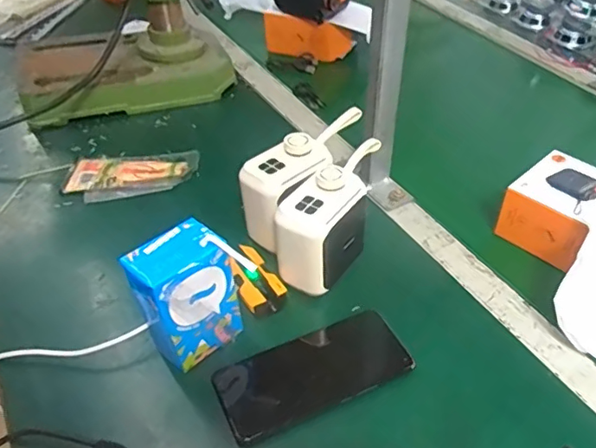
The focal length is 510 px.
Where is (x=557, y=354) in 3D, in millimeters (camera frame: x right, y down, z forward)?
(229, 115, 416)

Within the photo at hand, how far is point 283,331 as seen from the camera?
450 mm

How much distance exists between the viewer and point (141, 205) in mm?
624

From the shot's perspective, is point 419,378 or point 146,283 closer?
point 146,283

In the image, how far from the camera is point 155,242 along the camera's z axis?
399 millimetres

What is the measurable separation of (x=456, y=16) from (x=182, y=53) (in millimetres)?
543

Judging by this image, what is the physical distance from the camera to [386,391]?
0.397 m

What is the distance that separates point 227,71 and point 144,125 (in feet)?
0.498

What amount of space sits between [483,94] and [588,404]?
88.4 cm

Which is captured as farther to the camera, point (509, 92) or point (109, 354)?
point (509, 92)

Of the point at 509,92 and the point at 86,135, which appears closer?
the point at 86,135

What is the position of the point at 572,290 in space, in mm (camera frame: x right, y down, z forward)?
(237, 58, 414)

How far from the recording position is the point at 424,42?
1.256 m

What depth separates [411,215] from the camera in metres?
0.574

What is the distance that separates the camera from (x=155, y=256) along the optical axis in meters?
0.389

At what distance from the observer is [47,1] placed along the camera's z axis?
41.98 inches

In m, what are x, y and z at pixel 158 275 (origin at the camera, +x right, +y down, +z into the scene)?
(-0.096, 0.039, 0.371)

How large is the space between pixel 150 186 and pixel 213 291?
0.260 meters

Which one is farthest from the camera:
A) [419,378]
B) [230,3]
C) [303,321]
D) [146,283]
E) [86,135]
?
[230,3]

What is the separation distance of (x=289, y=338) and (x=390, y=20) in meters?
0.303

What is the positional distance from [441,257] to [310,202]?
0.163 m

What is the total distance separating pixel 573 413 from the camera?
1.222 feet

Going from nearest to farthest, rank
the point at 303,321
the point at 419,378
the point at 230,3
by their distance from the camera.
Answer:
the point at 419,378 → the point at 303,321 → the point at 230,3
